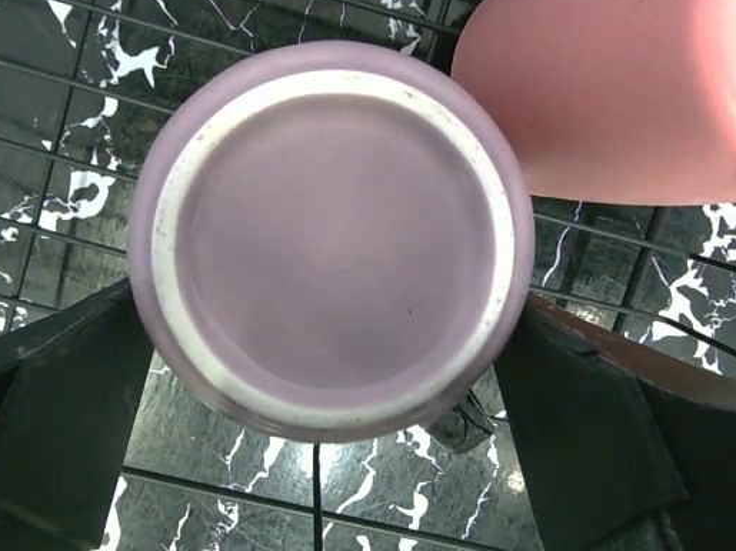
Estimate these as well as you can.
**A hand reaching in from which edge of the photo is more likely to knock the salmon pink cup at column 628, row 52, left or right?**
right

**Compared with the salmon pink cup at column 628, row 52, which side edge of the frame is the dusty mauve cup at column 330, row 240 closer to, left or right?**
left

